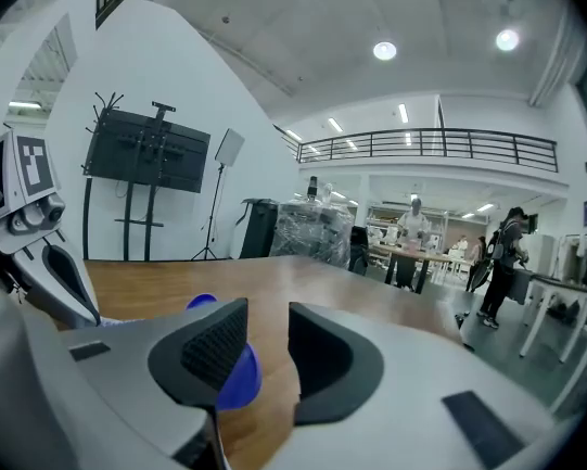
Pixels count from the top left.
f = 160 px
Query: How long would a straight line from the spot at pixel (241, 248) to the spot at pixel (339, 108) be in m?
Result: 5.64 m
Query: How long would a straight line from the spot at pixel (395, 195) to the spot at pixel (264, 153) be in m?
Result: 4.73 m
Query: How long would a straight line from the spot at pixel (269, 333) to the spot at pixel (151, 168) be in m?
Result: 1.72 m
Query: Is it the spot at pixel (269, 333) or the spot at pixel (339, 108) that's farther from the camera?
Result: the spot at pixel (339, 108)
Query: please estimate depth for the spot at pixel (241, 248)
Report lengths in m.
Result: 2.07 m
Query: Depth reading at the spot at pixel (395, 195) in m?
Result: 5.10 m
